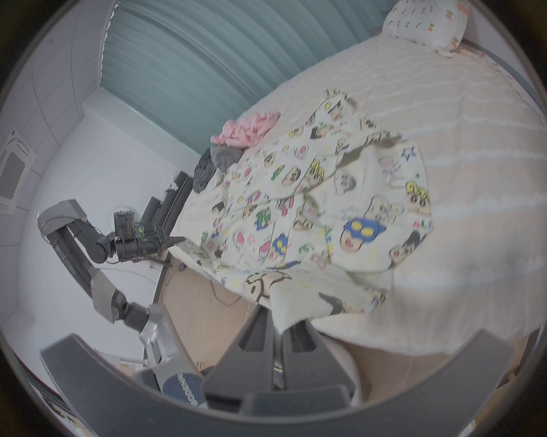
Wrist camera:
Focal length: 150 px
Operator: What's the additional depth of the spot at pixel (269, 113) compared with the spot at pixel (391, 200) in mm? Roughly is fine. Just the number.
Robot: 407
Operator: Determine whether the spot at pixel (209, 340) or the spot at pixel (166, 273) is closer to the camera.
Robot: spot at pixel (209, 340)
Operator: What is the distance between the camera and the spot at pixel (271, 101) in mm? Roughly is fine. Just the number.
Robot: 854
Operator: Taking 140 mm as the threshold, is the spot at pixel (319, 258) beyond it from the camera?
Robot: yes
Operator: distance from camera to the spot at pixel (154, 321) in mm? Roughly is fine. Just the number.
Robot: 301
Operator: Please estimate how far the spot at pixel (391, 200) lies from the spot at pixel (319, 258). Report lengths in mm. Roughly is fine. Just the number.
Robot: 122
